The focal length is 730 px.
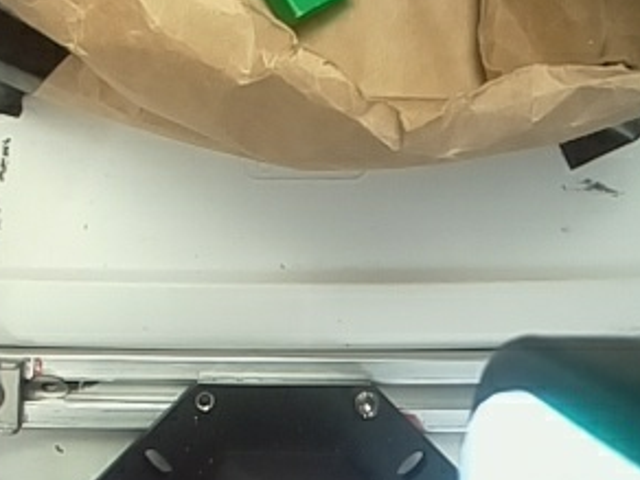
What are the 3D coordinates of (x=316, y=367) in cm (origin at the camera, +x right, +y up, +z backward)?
(-0.1, -5.2, -30.7)

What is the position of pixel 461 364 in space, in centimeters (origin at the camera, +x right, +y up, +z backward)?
(5.7, -5.0, -31.5)

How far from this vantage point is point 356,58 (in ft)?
0.930

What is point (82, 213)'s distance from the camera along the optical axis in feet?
0.935

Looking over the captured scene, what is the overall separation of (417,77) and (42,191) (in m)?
0.157

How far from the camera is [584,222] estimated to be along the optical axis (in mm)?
318

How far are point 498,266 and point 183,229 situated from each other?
129mm

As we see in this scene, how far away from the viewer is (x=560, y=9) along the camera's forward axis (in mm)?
279

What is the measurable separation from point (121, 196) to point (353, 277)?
0.327 ft

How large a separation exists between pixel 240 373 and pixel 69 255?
8.5 centimetres

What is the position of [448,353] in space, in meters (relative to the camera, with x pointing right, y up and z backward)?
(0.052, -0.046, -0.314)

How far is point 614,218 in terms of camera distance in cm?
32.0

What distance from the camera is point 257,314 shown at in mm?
298

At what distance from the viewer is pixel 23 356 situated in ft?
0.944

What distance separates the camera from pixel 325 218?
0.987 ft

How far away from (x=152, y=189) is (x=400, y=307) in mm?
111

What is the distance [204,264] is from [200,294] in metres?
0.012

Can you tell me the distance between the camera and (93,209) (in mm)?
286
